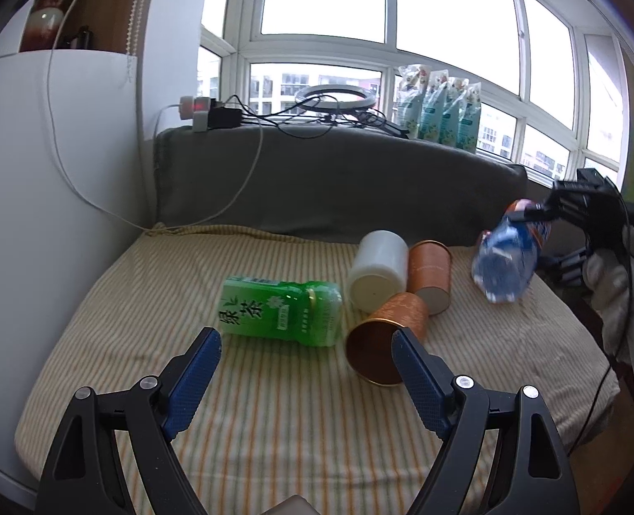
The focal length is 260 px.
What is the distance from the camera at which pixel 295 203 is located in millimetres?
473

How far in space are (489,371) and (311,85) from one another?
4.187ft

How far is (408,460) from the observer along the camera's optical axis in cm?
14.7

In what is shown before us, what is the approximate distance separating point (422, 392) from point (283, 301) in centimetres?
16.9

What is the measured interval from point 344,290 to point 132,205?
1.495ft

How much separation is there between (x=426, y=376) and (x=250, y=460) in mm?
156

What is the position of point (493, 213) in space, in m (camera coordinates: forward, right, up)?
(0.492, 0.416, 0.104)

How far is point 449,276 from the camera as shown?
30.4 cm

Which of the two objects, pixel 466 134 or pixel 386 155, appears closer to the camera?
pixel 386 155

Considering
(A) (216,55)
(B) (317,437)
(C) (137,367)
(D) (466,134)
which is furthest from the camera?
(A) (216,55)

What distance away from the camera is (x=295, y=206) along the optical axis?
476mm

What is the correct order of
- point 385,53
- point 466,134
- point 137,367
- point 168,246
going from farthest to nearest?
point 385,53 → point 466,134 → point 168,246 → point 137,367

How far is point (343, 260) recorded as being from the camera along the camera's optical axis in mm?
412

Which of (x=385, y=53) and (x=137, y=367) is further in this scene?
(x=385, y=53)

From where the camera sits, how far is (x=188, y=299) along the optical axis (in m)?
0.29

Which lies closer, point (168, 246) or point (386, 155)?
point (168, 246)

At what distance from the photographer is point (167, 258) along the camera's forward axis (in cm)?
36.4

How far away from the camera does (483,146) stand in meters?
1.16

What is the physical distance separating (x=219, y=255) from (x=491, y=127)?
156.4 cm

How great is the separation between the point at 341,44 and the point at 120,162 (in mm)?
1081

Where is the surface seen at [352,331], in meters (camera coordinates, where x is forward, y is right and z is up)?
(0.216, 0.031, -0.064)

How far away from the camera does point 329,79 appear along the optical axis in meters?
1.02

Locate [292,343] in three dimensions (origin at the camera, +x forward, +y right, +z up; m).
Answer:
(0.255, -0.025, -0.090)
